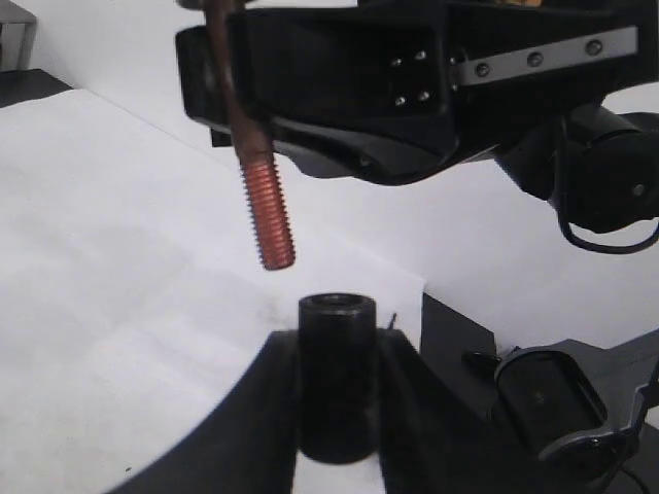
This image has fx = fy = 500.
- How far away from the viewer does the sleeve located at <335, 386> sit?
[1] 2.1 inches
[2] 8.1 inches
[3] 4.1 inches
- 3
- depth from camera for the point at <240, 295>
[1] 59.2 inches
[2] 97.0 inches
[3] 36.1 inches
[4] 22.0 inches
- 4
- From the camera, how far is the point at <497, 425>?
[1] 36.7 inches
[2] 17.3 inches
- 2
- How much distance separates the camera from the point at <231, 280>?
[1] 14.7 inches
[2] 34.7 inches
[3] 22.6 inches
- 3
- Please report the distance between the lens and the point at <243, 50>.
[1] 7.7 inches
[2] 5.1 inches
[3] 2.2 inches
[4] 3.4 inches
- 2
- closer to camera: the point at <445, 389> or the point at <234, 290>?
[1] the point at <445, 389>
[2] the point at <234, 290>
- 1
